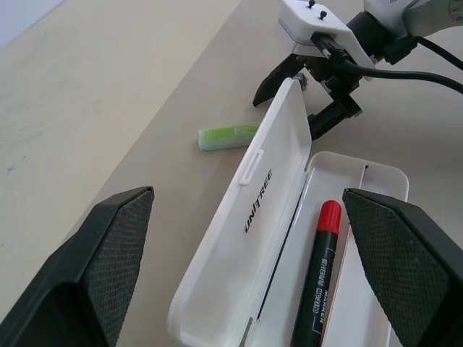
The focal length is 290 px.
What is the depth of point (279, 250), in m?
0.229
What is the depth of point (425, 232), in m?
0.065
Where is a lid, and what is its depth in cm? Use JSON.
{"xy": [253, 224], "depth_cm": 19.1}
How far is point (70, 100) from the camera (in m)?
0.334
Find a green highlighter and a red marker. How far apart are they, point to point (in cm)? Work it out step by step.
Green highlighter: pixel (213, 139), depth ~ 28.1 cm
Red marker: pixel (312, 311), depth ~ 19.6 cm
Offset in the image plane ~ 14.9 cm
Depth offset = 28.1 - 19.6 = 8.5 cm
Distance = sqrt(offset in the image plane**2 + depth offset**2) = sqrt(14.9**2 + 8.5**2) = 17.2 cm
